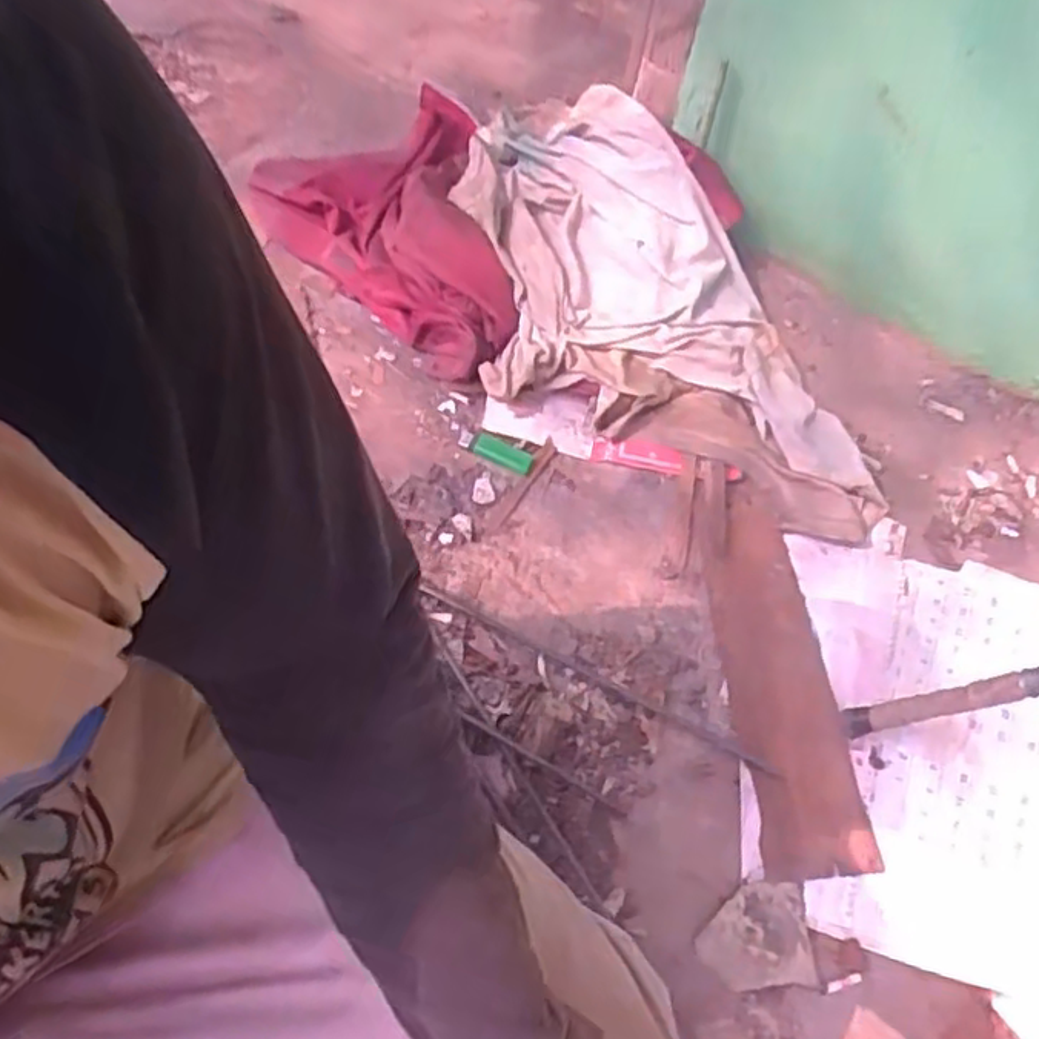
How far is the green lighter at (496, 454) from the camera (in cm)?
92.6
